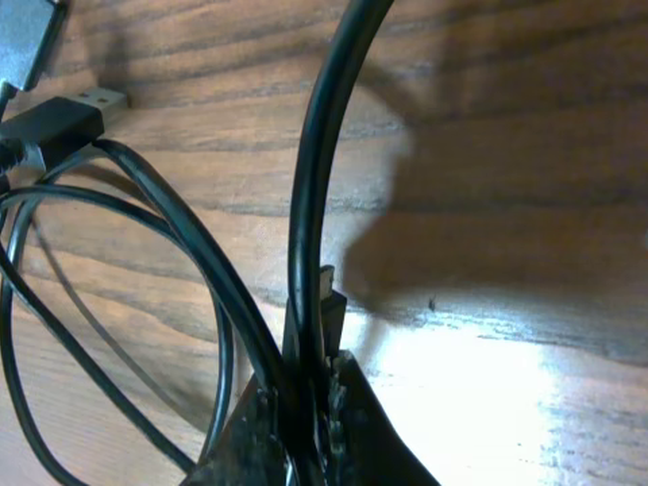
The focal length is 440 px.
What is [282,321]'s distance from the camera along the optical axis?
12.3 centimetres

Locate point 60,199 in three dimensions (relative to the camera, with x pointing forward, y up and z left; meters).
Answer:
(0.145, 0.015, 0.091)

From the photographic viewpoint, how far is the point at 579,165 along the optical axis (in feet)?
0.268

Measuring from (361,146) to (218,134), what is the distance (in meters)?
0.038

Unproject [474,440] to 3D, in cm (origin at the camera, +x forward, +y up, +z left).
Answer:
(11.2, -4.9, -3.7)

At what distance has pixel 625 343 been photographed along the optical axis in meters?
0.090

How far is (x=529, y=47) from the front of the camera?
78mm

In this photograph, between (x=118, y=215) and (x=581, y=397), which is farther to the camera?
(x=118, y=215)

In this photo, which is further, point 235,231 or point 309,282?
point 235,231

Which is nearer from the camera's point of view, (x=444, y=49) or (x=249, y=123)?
(x=444, y=49)

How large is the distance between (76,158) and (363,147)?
83 mm

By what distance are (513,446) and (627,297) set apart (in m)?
0.046

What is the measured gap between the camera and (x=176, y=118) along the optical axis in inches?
4.46

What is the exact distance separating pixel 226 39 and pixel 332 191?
4.3cm

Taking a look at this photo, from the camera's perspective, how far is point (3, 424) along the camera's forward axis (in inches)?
9.20

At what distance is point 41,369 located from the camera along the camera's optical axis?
0.193m

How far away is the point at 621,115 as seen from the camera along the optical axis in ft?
0.252

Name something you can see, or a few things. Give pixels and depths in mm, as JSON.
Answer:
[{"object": "plug", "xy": [27, 33], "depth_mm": 114}]
